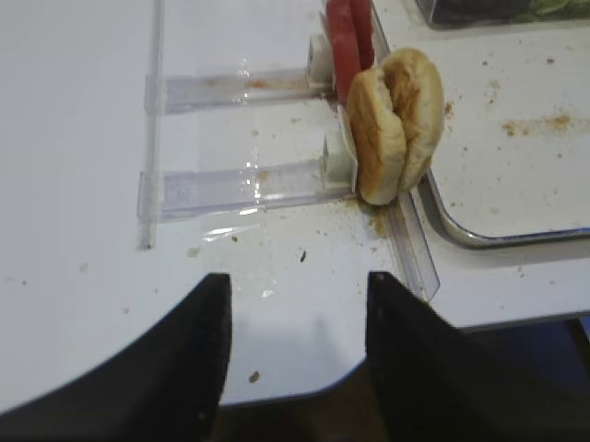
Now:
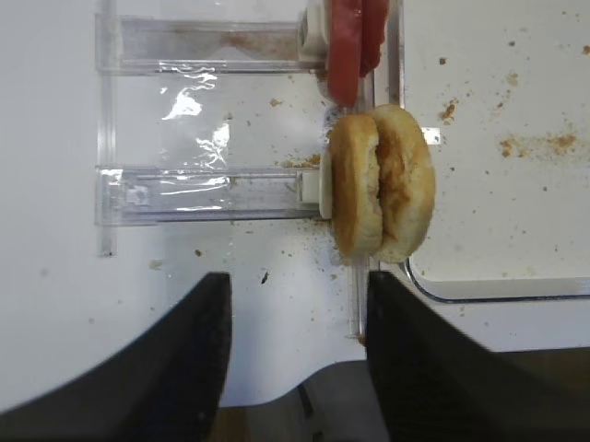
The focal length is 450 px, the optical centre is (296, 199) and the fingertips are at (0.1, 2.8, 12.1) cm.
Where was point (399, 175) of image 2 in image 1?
[407, 85]
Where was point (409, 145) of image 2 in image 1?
[408, 57]
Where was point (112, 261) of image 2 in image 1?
[151, 253]
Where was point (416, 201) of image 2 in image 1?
[424, 85]
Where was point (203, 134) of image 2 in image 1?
[234, 149]
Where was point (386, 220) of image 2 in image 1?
[406, 126]
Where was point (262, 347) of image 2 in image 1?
[309, 325]
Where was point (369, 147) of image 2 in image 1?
[377, 76]
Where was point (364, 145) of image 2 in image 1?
[372, 75]
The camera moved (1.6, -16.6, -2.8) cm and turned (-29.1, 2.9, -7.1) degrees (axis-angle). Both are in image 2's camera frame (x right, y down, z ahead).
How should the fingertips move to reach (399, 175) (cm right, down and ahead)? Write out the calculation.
Same point in image 1: (407, 85)
Lens distortion: small
Without the rotation = (407, 85) rotated by (29.1, -2.9, 7.1) degrees = (448, -199)
Parallax in y = -199 - 175 = -374 px
Pixels from centre = -199 - 199 = -398 px
Depth = (focal length × move down - pixels from centre × move ahead) / parallax = (450 × (-16.6) - (-398) × (-2.8)) / (-374) = (-7470 - 1114.4) / (-374) = -8584.4 / (-374) = 23.0 cm
Right of the camera = (x - centre x) × depth / focal length = (399 - 296) × 23.0 / 450 = 5.3 cm
Down from the camera = (y - centre y) × depth / focal length = (175 - 199) × 23.0 / 450 = -1.2 cm
From the fingertips = (right, down, depth) - fingertips = (5.3, -1.2, 23.0) - (0.1, 2.8, 12.1) = (5.2, -4.0, 10.9) cm
If I closed now, would that point be between the fingertips? no
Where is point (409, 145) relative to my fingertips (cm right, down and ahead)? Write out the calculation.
Same point in image 1: (408, 57)
Lens distortion: small
Without the rotation = (408, 57) rotated by (29.1, -2.9, 7.1) degrees = (460, -248)
Parallax in y = -248 - 145 = -393 px
Pixels from centre = -248 - 199 = -447 px
Depth = (focal length × move down - pixels from centre × move ahead) / parallax = (450 × (-16.6) - (-447) × (-2.8)) / (-393) = (-7470 - 1251.6) / (-393) = -8721.6 / (-393) = 22.2 cm
Right of the camera = (x - centre x) × depth / focal length = (409 - 296) × 22.2 / 450 = 5.6 cm
Down from the camera = (y - centre y) × depth / focal length = (145 - 199) × 22.2 / 450 = -2.7 cm
From the fingertips = (right, down, depth) - fingertips = (5.6, -2.7, 22.2) - (0.1, 2.8, 12.1) = (5.5, -5.5, 10.1) cm
If I closed now, would that point be between the fingertips? no
